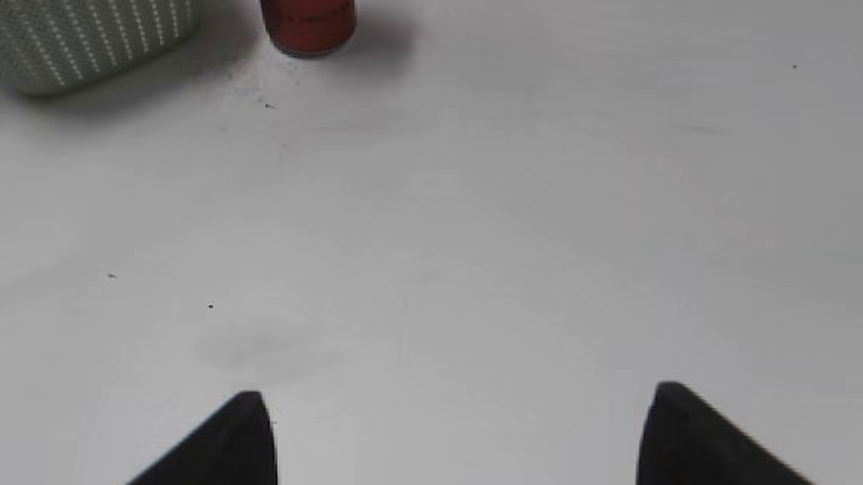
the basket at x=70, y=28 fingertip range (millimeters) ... 361
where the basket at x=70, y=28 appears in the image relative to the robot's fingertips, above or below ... above
